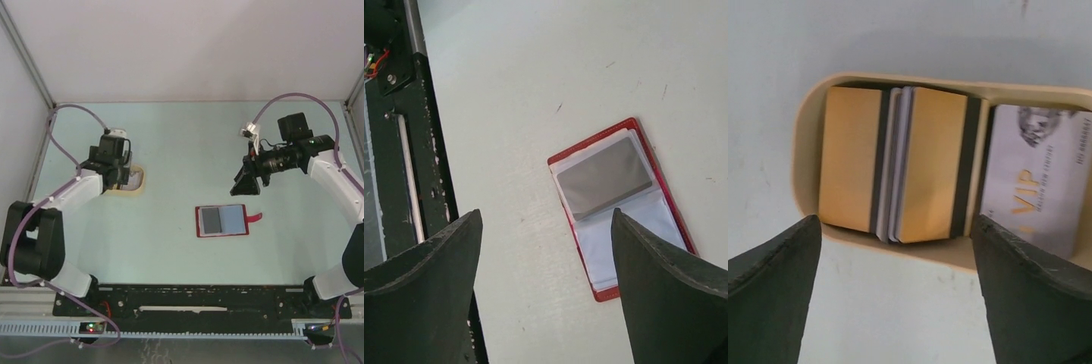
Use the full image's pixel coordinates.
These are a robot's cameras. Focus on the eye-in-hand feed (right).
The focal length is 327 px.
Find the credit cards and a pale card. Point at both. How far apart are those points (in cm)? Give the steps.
Credit cards: pixel (899, 160), depth: about 18.3 cm
Pale card: pixel (1038, 178), depth: about 18.7 cm
Difference across the image: about 8.1 cm
Depth difference = 18.7 - 18.3 = 0.4 cm
Total distance = sqrt(difference across the image^2 + depth difference^2) = sqrt(8.1^2 + 0.4^2) = 8.1 cm
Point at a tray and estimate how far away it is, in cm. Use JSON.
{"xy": [804, 151], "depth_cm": 20.6}
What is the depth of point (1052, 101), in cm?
17.7
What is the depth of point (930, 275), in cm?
23.1
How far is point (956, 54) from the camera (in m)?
0.20
